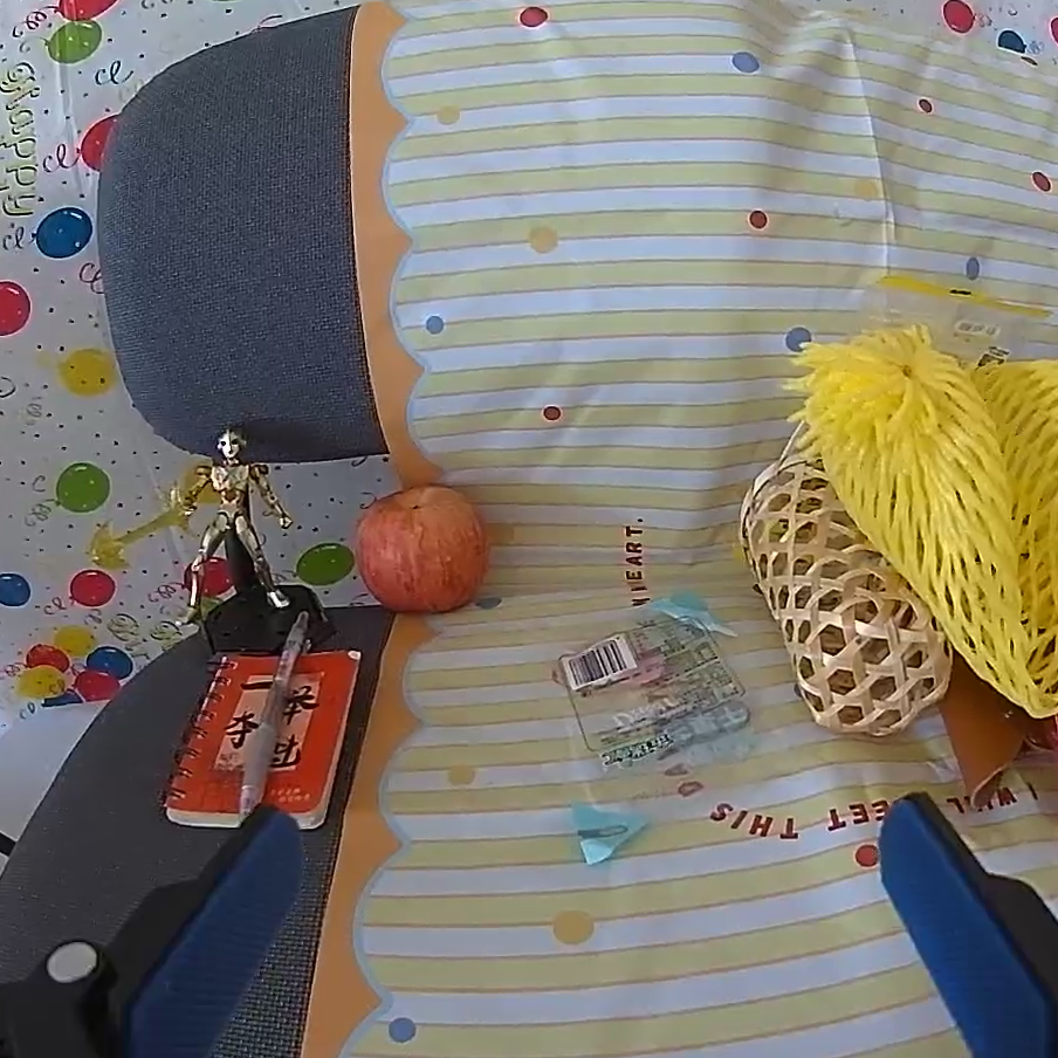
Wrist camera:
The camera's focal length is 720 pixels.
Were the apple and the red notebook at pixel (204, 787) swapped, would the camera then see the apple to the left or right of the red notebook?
left
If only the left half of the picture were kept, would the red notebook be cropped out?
no
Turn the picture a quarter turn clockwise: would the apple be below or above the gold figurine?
below
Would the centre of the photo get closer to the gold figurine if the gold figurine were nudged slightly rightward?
yes
